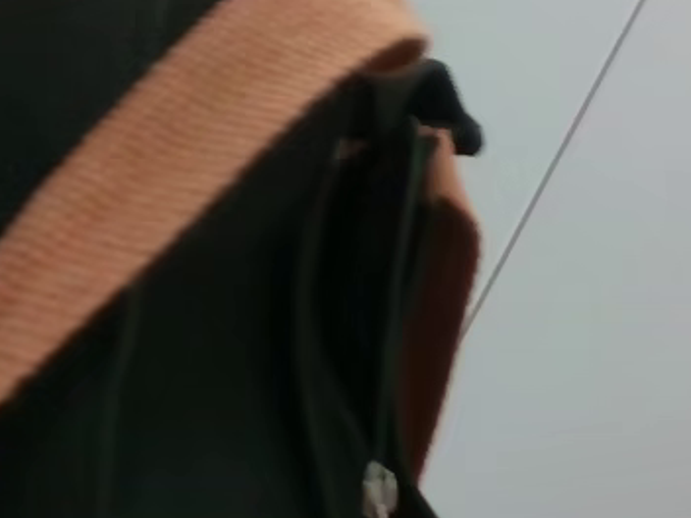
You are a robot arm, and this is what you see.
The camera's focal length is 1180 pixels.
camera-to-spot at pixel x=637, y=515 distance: 57.0 centimetres.
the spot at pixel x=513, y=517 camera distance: 59.3 centimetres.
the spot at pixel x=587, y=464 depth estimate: 58.5 centimetres.
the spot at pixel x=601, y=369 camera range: 59.5 centimetres.
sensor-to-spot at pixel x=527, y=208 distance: 63.7 centimetres.
